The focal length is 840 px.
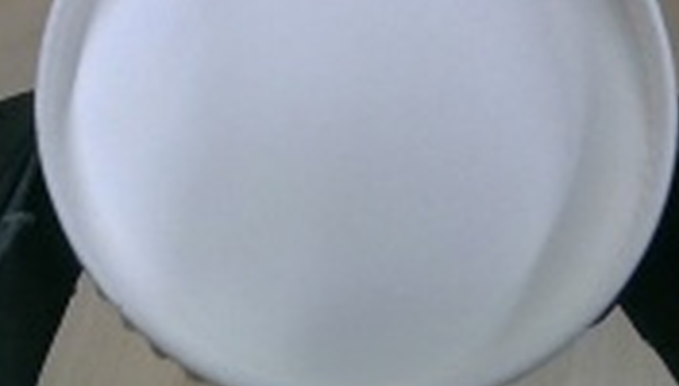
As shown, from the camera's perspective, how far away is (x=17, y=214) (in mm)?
78

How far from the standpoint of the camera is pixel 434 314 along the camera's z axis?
0.253 ft

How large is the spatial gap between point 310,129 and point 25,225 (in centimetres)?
2.8

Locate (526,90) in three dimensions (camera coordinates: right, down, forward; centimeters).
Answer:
(1.7, -1.0, 7.9)

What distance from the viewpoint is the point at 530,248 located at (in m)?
0.077

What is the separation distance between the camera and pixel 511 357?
7.5cm

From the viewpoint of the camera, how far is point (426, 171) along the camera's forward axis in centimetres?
7.8

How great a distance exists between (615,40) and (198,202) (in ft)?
0.135

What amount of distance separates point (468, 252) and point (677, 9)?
11.69 inches

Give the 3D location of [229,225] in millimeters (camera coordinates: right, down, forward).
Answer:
(-10, 3, 78)

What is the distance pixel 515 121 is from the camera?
7.8 cm

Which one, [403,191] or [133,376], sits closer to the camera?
[403,191]

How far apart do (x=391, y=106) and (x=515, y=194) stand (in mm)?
14

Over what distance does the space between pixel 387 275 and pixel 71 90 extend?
35 millimetres

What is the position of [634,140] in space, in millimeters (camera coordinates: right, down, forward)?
(26, -5, 77)

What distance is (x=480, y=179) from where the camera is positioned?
0.257 ft

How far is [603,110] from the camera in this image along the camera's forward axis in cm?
7.8

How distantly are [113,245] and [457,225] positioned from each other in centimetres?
3.2

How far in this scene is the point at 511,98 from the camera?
0.079 metres
